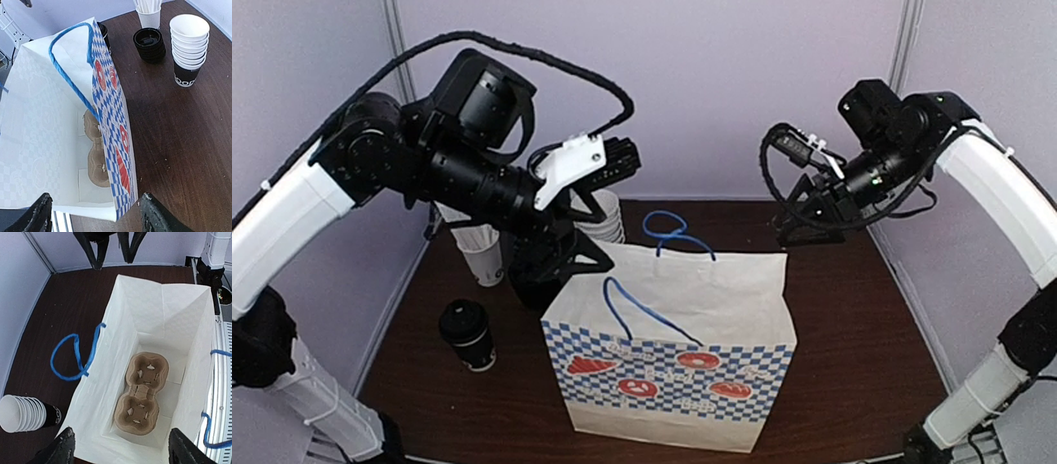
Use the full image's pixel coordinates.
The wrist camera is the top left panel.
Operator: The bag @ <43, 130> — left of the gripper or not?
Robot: yes
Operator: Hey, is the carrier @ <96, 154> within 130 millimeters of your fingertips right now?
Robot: no
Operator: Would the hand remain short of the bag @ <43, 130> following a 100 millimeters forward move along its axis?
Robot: yes
